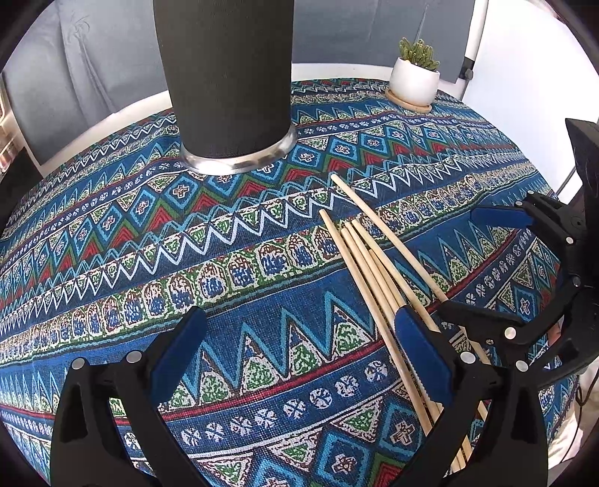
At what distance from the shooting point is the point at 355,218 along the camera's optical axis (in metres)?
0.15

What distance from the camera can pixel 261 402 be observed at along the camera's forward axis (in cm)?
9.3

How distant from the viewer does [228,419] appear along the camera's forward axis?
0.09 m

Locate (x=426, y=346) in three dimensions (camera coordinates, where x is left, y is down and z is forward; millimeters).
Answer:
(-51, 41, 75)

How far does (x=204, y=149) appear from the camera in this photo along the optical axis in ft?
0.55

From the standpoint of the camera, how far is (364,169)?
0.18 metres

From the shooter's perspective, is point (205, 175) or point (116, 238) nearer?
point (116, 238)

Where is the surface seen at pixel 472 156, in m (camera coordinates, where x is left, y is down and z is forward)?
(-0.235, -0.118, 0.229)

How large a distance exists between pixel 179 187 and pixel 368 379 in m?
0.19

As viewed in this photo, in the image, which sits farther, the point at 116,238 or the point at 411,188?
the point at 411,188

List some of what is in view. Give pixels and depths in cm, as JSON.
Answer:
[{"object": "black holder", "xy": [228, 86], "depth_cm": 12.3}]

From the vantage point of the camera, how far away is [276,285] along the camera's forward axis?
0.13 meters

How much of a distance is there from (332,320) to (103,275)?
0.16 metres

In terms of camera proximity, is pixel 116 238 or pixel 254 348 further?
pixel 116 238

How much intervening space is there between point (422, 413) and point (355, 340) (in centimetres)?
6.1

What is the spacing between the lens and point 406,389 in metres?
0.10

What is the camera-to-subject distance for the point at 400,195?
0.557 ft

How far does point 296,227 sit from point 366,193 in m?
0.06
